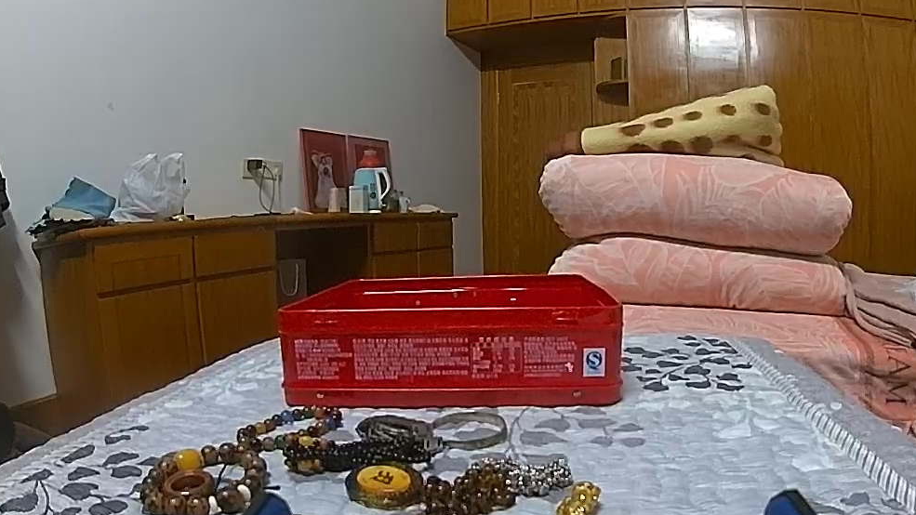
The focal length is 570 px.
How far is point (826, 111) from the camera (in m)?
2.908
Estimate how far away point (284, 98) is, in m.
2.390
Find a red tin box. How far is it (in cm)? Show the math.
Pixel: (497, 338)
Edge pixels: (281, 343), (621, 339)
Apparent span = √((621 - 281)² + (343 - 339)²) = 340 px
Real span ≈ 23.6 cm
Distance from the camera = focal length · real span / apparent span = 570 · 23.6 / 340 = 39.6 cm
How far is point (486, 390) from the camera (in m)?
0.386
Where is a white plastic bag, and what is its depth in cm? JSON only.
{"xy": [152, 191], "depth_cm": 149.2}
